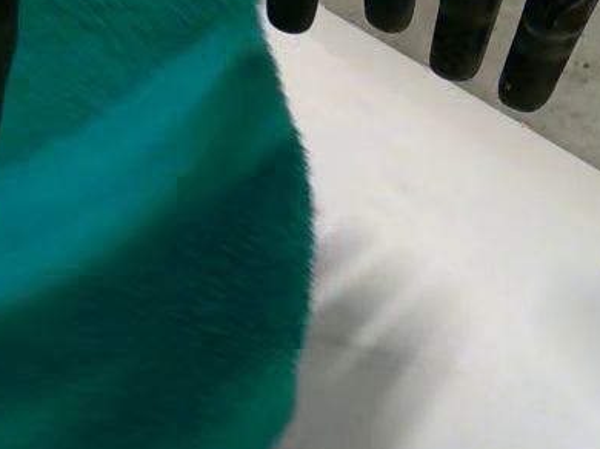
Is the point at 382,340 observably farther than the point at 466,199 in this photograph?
No

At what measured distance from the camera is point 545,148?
1.976ft

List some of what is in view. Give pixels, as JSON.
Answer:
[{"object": "towel", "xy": [122, 345]}]

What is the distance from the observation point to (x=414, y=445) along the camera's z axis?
0.628 feet

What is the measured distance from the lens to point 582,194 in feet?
1.68

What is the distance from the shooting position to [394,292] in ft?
0.85

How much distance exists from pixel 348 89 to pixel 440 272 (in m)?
0.22

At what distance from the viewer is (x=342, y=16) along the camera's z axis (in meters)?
0.72

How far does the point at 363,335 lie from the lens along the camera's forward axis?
8.92 inches

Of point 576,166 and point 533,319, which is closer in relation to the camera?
point 533,319

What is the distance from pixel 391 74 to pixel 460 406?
41.6 cm

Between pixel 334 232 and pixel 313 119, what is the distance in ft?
0.42

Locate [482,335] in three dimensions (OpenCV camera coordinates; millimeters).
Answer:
(77, 48, 261)

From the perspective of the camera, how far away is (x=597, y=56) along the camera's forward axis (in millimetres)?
601

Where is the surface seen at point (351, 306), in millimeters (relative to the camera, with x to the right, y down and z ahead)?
(20, 32, 238)

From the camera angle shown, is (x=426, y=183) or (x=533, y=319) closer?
(x=533, y=319)

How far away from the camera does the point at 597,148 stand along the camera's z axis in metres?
0.62

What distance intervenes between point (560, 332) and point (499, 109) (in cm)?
41.0
